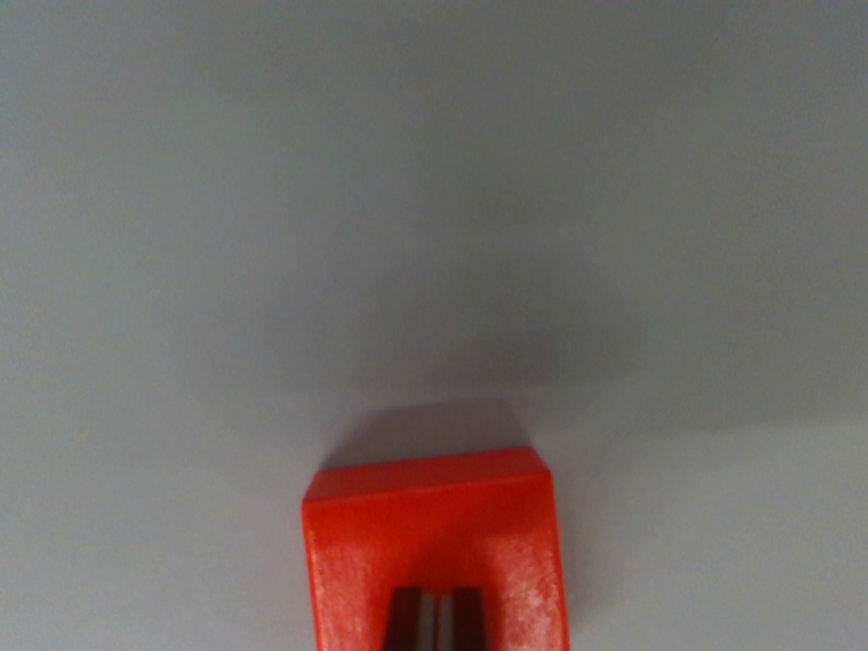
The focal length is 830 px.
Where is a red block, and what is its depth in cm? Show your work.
Pixel: (438, 525)
Opposite edges: (310, 575), (558, 547)
Size in the image = sqrt((558 - 310)^2 + (575 - 547)^2) = 250 px
Real size: about 4.4 cm
Depth = focal length * real size / size in the image = 830 * 4.4 / 250 = 14.6 cm
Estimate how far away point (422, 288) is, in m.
0.161
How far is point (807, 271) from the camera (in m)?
0.165
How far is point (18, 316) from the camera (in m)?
0.158
